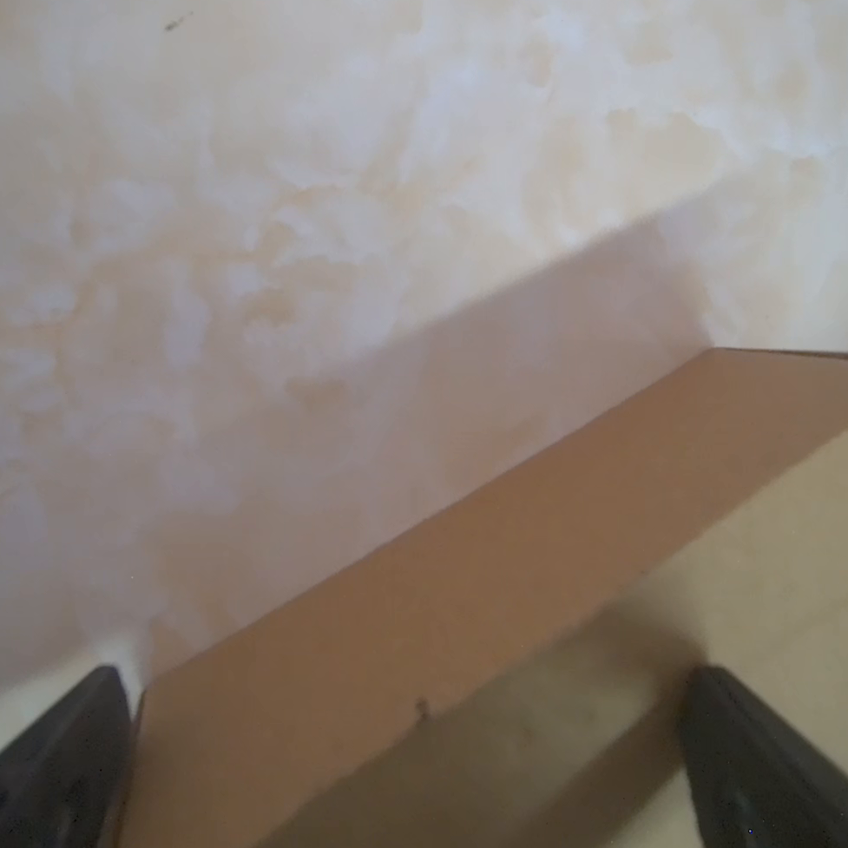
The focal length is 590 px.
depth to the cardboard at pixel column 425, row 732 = 8 cm
